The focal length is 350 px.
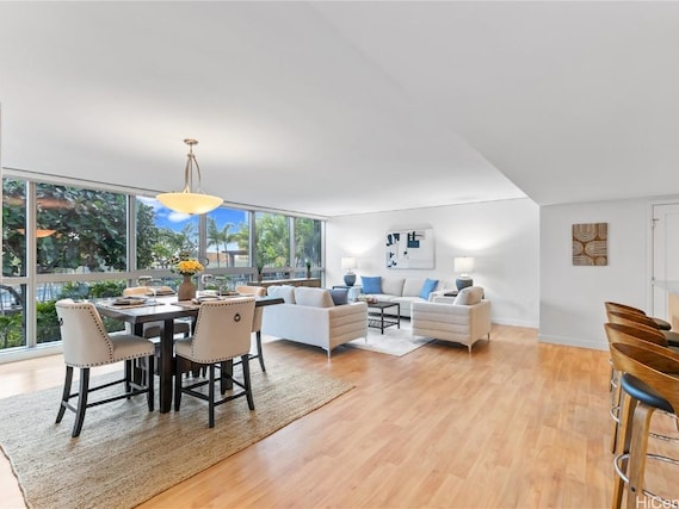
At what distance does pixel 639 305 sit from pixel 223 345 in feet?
16.8

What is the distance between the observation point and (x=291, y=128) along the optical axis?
2900 millimetres

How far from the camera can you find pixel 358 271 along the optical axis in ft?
27.8

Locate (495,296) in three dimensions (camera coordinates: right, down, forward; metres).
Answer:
(2.99, 0.80, 6.48)

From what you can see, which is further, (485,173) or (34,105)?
(485,173)

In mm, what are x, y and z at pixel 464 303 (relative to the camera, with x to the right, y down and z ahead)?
(1731, 673, 4686)

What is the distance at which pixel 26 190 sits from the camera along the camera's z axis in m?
4.65

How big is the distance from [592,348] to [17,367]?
7.23m

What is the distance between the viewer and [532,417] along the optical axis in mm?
2692

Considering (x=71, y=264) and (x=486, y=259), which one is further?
(x=486, y=259)

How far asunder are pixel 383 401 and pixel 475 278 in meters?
4.43

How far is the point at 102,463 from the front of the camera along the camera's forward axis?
2.20 m

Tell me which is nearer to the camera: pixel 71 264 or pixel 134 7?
pixel 134 7

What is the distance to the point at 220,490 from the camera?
1947mm

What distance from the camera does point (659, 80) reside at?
1.57 metres

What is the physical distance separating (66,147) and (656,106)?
4.67 m

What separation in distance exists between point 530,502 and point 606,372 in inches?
107

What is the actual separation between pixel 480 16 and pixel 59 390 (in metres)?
4.41

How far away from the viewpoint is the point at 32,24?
170 cm

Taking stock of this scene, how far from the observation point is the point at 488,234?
6600mm

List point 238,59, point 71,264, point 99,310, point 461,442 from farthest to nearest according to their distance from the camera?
1. point 71,264
2. point 99,310
3. point 461,442
4. point 238,59

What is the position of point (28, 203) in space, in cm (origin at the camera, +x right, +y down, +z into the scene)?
(-402, -66, 464)

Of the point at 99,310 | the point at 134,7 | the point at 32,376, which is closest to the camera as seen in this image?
the point at 134,7
